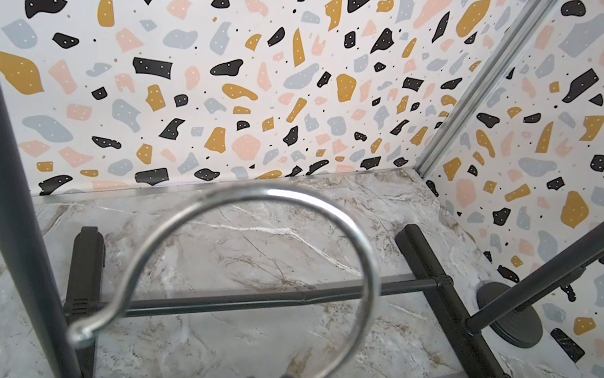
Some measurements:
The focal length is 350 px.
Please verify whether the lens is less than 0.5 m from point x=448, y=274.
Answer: no
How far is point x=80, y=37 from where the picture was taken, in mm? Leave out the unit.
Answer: 396
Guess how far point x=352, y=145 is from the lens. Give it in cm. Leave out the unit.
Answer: 77.9
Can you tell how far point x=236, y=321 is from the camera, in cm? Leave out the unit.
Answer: 47.4
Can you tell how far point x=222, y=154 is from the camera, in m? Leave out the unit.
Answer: 0.629
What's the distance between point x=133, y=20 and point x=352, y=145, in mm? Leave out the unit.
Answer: 493
